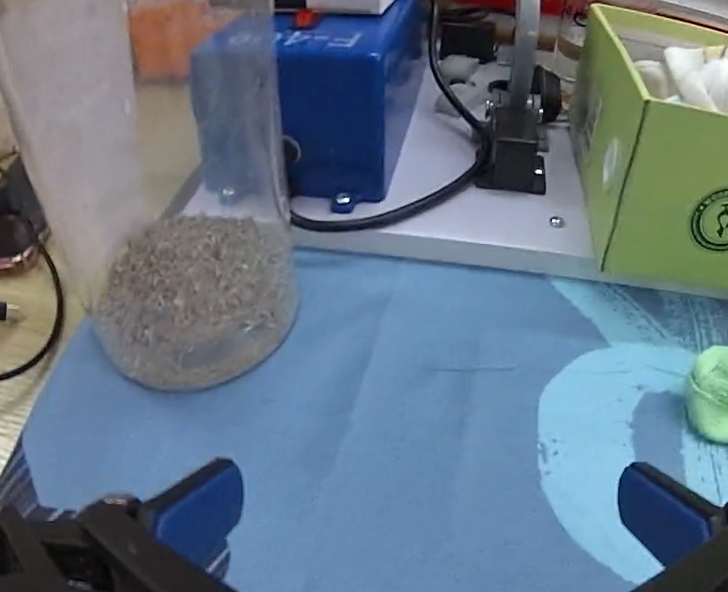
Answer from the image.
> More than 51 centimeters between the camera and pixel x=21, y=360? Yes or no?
no
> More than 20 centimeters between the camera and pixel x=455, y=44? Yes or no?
yes
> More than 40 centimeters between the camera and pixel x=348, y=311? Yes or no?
no
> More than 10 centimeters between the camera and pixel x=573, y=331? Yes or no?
yes
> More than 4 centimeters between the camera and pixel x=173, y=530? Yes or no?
yes
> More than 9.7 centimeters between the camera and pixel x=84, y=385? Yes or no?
yes
